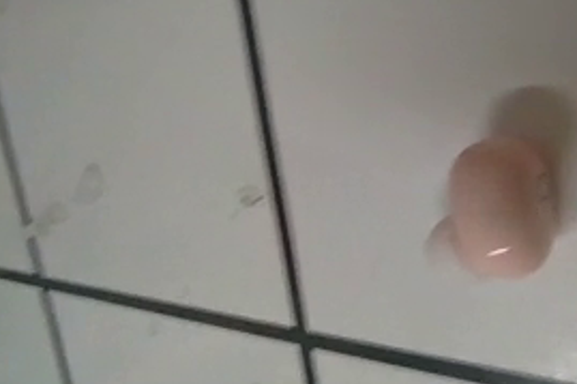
Is the pink earbud wider than 30 mm across?
A: No B: Yes
A
Does the pink earbud have to shift right or left so it's in the horizontal middle of the photo?
A: left B: right
A
